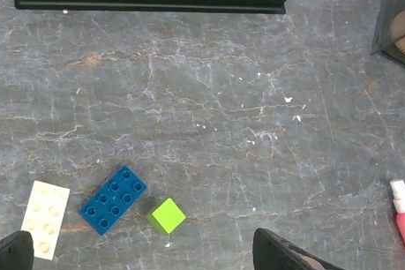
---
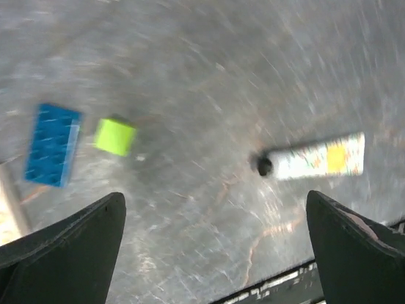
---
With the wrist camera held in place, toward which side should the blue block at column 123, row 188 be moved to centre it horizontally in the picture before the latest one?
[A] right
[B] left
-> A
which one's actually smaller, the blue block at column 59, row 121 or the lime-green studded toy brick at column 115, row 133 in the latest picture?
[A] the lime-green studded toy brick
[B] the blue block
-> A
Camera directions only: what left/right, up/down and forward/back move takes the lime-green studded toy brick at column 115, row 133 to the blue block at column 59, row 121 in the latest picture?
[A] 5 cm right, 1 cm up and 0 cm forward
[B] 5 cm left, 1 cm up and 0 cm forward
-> B
